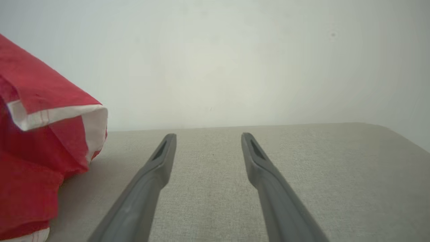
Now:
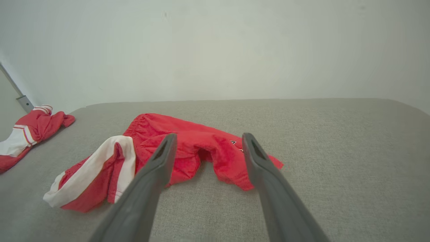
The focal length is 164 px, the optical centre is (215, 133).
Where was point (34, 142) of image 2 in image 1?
out of view
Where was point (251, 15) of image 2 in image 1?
[225, 43]
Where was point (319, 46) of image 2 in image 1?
[294, 73]
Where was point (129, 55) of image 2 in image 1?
[99, 82]
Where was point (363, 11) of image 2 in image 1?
[334, 39]
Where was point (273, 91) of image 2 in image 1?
[252, 117]
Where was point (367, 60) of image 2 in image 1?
[341, 85]
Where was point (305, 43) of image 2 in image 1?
[280, 70]
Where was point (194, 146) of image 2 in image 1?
hidden
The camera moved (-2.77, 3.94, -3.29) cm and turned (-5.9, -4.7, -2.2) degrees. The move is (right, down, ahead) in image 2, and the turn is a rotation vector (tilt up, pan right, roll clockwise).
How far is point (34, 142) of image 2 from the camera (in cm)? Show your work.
Match in image 1: out of view, so can't triangulate
Estimated depth: about 36.8 cm
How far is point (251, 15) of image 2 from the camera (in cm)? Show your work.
Match in image 1: (225, 43)
Lens distortion: small
Without the rotation = (225, 43) rotated by (5.9, 4.7, 2.2) degrees = (244, 19)
Parallax in x = 244 - 251 = -7 px, too small to triangulate
Estimated depth: about 46.1 cm
